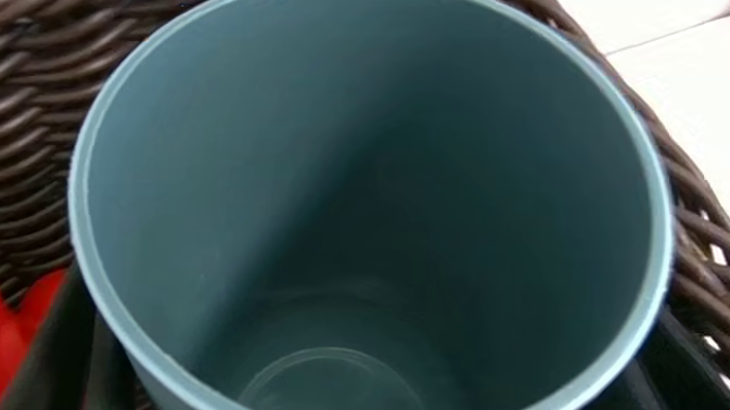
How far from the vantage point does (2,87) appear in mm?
131

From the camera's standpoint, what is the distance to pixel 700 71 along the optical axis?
30.5cm

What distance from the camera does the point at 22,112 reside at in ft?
0.452

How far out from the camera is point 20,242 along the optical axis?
162mm
